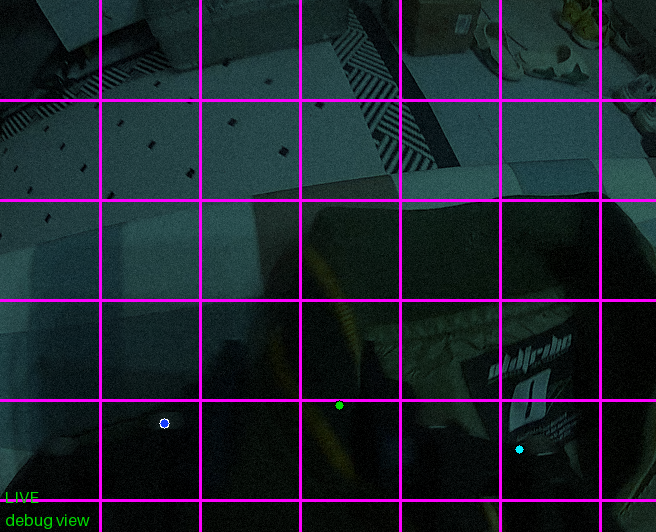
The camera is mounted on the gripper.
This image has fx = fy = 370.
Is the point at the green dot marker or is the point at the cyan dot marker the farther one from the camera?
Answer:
That would be the point at the green dot marker.
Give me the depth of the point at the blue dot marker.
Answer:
Roughly 6.9 centimetres.
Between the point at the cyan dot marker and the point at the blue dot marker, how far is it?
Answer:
That's roughly 8.0 centimetres.
